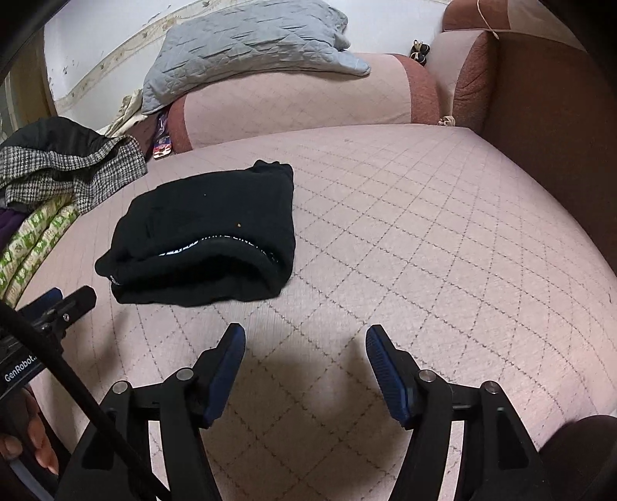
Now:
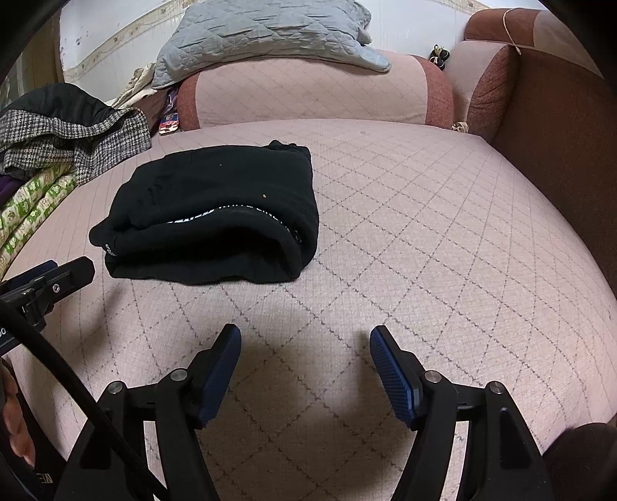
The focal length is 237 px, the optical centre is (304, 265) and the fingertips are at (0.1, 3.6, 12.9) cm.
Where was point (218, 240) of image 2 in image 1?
[205, 267]
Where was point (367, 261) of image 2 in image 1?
[345, 273]
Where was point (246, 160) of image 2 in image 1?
[227, 188]
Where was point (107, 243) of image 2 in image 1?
[111, 275]
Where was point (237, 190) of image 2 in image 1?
[217, 221]
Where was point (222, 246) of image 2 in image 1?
[210, 271]
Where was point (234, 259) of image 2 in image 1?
[223, 281]
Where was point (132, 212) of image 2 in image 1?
[130, 245]
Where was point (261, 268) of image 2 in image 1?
[246, 287]
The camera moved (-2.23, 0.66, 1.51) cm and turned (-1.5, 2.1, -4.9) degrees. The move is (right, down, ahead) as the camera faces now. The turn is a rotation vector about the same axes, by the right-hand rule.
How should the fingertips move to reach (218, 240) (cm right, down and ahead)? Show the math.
Match in image 1: (205, 267)
Lens distortion: too large to triangulate
Depth by eye ~ 14.1 cm
Right of the camera ~ -5.4 cm
Down from the camera ~ -1.5 cm
From the fingertips = (right, down, depth) - fingertips = (-5.4, -1.5, 14.1) - (0.1, 3.6, 12.9) = (-5.5, -5.1, 1.2) cm
Between the fingers? no
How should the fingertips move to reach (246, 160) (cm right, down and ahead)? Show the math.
Match in image 1: (227, 188)
Lens distortion: small
Without the rotation = (227, 188) rotated by (1.5, -2.1, 4.9) degrees = (224, 173)
Parallax in x = 224 - 246 = -22 px
Pixels from centre = 224 - 304 = -80 px
Depth = (focal length * move right - pixels from centre * move ahead) / parallax = (237 * (-2.23) - (-80) * 1.51) / (-22) = (-528.51 - (-120.8)) / (-22) = -407.71 / (-22) = 18.5 cm
Right of the camera ~ -5.0 cm
Down from the camera ~ -9.0 cm
From the fingertips = (right, down, depth) - fingertips = (-5.0, -9.0, 18.5) - (0.1, 3.6, 12.9) = (-5.1, -12.6, 5.6) cm
Between the fingers? no
